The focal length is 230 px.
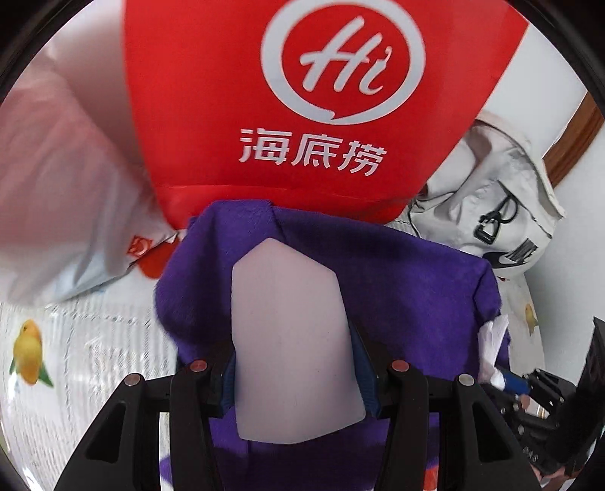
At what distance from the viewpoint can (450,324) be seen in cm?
20.5

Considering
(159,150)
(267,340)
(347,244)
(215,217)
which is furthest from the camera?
(347,244)

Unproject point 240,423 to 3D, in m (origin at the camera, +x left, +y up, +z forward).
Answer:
(0.025, -0.068, 0.078)

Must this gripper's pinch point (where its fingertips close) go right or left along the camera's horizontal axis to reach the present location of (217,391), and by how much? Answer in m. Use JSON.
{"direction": "left", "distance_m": 0.028}

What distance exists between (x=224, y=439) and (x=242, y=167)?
18.1cm

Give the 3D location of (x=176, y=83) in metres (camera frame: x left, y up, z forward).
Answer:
(0.061, 0.089, 0.077)

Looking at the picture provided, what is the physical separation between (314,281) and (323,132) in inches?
3.42

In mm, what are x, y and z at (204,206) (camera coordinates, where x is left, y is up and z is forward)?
(72, 43, 165)

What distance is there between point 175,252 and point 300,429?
0.122m

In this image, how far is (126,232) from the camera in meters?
0.145

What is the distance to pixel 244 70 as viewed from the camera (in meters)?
0.080

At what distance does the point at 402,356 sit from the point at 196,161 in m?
0.221

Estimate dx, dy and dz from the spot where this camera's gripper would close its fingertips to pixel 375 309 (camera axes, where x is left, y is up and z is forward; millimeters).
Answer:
(-67, -7, 61)

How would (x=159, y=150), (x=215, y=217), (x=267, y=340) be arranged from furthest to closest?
(x=215, y=217) > (x=159, y=150) > (x=267, y=340)

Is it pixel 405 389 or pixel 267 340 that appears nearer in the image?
pixel 405 389

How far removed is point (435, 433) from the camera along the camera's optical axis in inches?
5.32

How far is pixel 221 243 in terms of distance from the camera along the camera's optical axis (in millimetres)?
159

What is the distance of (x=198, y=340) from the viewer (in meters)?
0.119

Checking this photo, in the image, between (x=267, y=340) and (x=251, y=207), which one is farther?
(x=251, y=207)

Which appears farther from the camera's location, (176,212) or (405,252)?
(405,252)

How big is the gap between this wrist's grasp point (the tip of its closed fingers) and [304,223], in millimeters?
81

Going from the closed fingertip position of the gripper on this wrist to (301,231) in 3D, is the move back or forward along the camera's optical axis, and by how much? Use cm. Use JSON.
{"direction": "forward", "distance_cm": 5.2}

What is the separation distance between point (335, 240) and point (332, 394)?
0.131 m

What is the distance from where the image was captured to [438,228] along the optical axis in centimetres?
22.5

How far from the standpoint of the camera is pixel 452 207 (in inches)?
7.91

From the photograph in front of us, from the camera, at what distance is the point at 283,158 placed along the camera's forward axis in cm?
13.7

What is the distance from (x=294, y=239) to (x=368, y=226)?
0.213 ft
